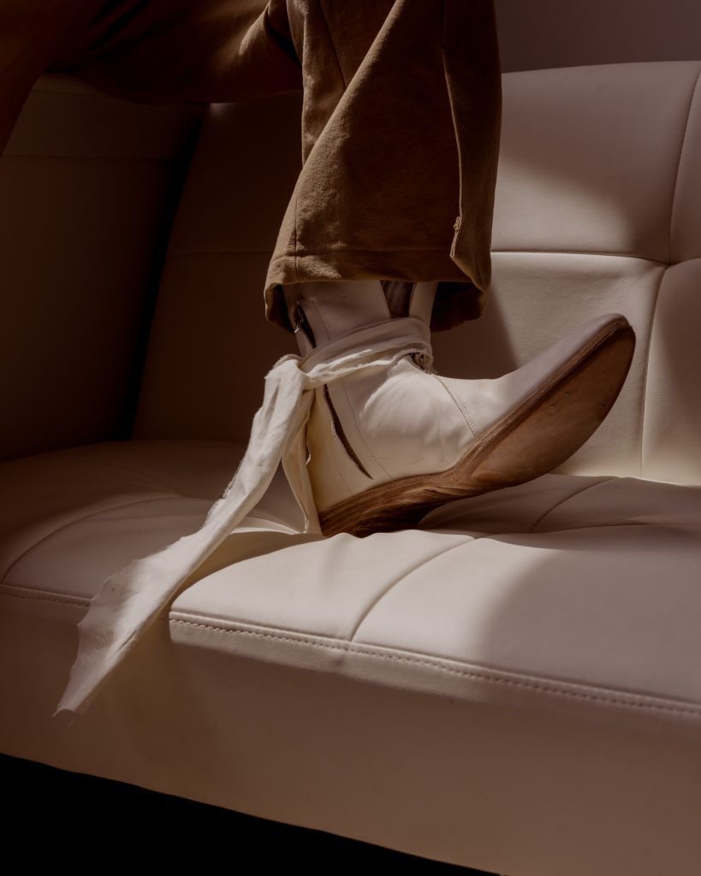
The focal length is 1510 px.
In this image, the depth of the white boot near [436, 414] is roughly 115 cm.
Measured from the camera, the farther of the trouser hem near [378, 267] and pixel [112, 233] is pixel [112, 233].
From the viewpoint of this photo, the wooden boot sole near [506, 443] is 112 cm away.
